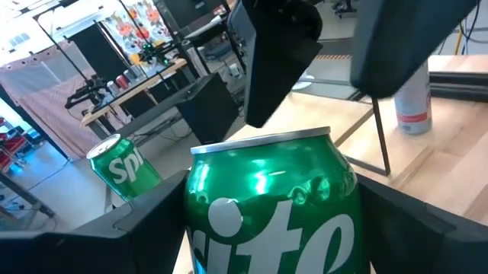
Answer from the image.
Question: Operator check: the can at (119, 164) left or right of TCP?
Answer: left

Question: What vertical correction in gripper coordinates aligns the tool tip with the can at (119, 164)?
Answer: 9.6 cm down

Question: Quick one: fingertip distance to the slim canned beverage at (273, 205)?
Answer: about 3.9 cm

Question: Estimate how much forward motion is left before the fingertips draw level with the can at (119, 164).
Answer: about 21.7 cm

